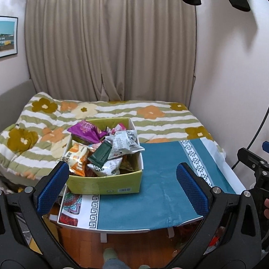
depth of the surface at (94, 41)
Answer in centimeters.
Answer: Close to 109.6 centimeters.
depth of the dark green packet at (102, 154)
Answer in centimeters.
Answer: Close to 40.9 centimeters.
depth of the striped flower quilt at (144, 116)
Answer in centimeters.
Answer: Close to 130.9 centimeters.
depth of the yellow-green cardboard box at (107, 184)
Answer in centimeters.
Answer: Close to 36.8 centimeters.
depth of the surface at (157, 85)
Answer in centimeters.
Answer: Close to 158.1 centimeters.
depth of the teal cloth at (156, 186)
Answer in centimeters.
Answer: Close to 44.9 centimeters.
